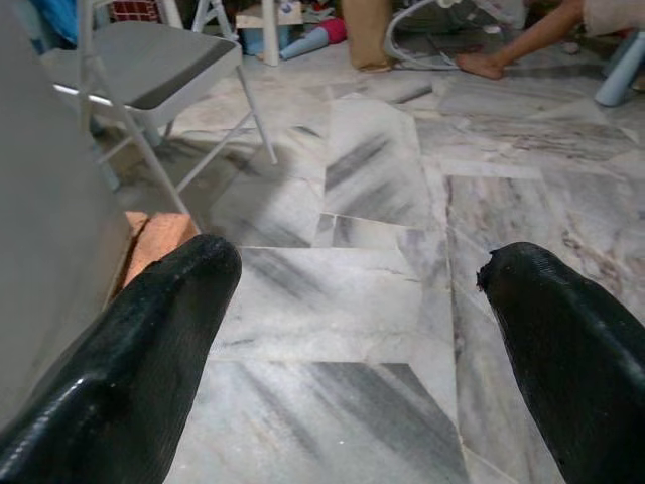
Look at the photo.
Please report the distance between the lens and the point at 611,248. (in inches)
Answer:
42.3 inches.
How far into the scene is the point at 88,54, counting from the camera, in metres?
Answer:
0.741 metres.
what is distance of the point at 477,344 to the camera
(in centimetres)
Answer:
89.4 centimetres.
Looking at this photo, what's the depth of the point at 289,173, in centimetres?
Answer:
128.6 centimetres.
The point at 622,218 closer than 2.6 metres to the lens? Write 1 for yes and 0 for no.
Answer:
1
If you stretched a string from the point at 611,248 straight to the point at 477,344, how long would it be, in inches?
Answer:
19.8 inches.
